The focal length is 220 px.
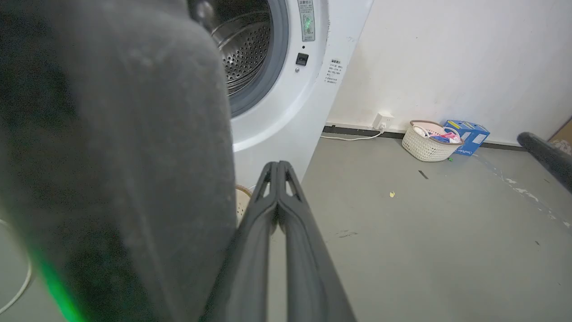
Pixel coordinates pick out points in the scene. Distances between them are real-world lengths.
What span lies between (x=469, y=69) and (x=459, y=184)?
0.636 meters

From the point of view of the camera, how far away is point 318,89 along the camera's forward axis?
464 millimetres

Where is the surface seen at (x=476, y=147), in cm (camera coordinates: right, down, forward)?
(121.7, -8.4, 138.7)

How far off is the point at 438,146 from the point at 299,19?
115.4 cm

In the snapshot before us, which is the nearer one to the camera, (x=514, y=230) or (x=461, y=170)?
(x=514, y=230)

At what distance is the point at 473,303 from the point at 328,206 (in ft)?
1.676

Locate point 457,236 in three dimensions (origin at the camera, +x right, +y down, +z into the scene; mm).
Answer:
(666, 292, 849)

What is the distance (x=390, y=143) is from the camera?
1.335 m

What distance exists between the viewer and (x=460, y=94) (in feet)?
4.170

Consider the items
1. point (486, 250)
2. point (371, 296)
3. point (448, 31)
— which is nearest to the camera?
point (371, 296)

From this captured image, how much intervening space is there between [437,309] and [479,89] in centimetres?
129.9

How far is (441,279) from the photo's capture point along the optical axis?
0.686 meters

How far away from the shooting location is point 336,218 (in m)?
0.787

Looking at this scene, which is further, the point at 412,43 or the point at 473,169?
the point at 473,169

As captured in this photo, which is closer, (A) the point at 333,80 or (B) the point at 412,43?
(A) the point at 333,80

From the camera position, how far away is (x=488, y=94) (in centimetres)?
132.6

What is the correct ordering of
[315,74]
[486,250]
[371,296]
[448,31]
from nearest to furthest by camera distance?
[315,74], [371,296], [486,250], [448,31]

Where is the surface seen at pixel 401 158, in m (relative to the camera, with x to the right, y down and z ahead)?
(0.640, -0.013, 1.226)

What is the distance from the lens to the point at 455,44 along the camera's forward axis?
1.057 m

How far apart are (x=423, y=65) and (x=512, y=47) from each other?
21.83 inches

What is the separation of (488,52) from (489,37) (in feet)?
0.271

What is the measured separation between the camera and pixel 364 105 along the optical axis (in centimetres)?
119.7

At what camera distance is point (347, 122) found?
48.93 inches
